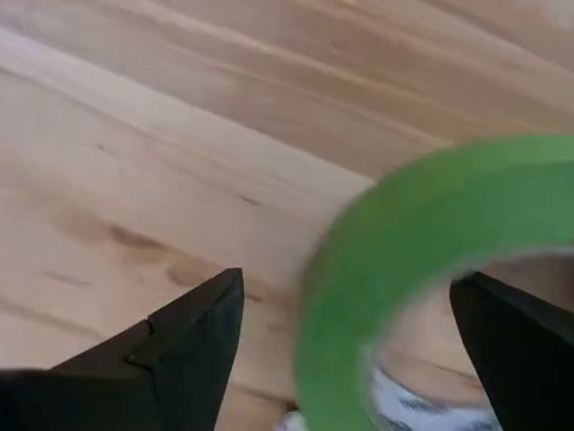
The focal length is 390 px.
1. Work out how far point x=121, y=265 is from the camera's viewpoint. [inches] Leave out the unit.
5.2
2. Camera distance of point x=291, y=23? [inches] Leave out the unit.
3.8
3. Which is closest to the camera between point x=482, y=259 and point x=419, y=308?
point x=482, y=259
4. How much is the distance from point x=419, y=308 to point x=121, y=265? [inches] Leave out the unit.
3.9
5. In the actual world, point x=409, y=275 is how far from point x=291, y=23? [inches] Leave out the unit.
2.7
